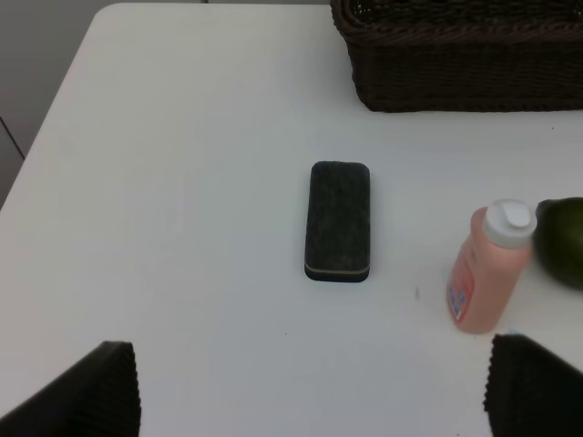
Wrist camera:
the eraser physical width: 43mm
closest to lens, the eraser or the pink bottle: the pink bottle
